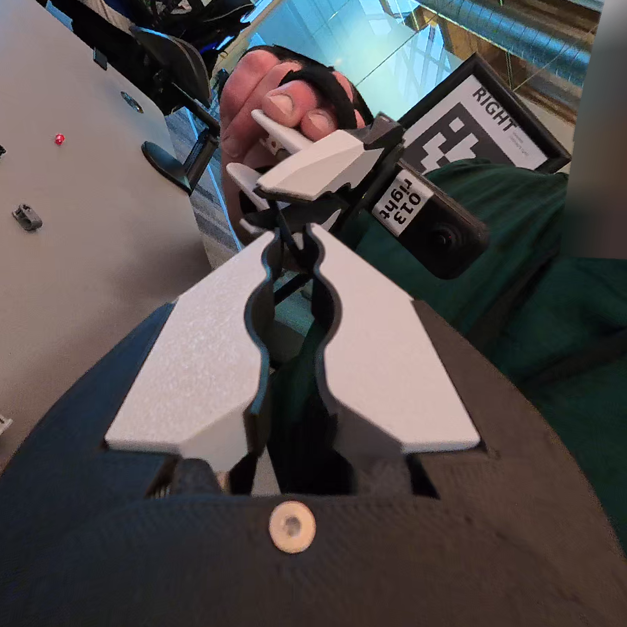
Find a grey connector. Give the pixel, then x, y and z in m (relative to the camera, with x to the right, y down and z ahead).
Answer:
(27, 217), at (-0.169, -0.058, 0.205)

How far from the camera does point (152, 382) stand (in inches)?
2.92

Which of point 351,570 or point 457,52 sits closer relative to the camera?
point 351,570

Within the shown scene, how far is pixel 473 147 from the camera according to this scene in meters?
0.65

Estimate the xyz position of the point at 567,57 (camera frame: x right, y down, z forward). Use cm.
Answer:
(180.5, -184.5, 254.7)

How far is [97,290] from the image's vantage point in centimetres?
23.2

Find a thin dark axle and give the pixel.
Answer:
[281, 228]

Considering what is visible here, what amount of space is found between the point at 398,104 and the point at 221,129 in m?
3.96

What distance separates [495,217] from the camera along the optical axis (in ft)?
1.23

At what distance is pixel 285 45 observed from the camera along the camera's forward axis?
144.55 inches

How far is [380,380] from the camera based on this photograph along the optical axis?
0.253 ft

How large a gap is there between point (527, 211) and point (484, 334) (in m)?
0.14

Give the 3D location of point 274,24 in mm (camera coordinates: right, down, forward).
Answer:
(-416, -3097, 3595)

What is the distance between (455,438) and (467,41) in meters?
4.61

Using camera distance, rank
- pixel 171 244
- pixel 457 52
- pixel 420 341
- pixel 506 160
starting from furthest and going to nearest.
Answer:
pixel 457 52
pixel 506 160
pixel 171 244
pixel 420 341

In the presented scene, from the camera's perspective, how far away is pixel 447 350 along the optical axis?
0.08m

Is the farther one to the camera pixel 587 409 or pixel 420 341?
pixel 587 409

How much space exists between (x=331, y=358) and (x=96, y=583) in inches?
1.98

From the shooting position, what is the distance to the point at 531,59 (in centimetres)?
276.0
